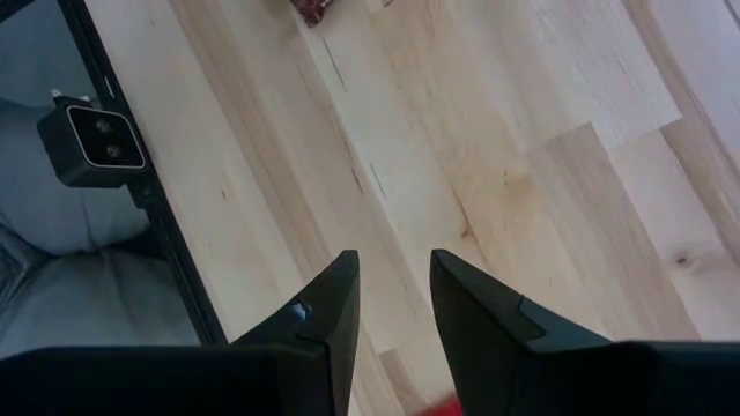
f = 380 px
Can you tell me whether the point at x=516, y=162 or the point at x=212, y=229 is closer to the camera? point at x=516, y=162
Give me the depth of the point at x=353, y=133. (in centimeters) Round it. 25
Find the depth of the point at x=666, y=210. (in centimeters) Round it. 21
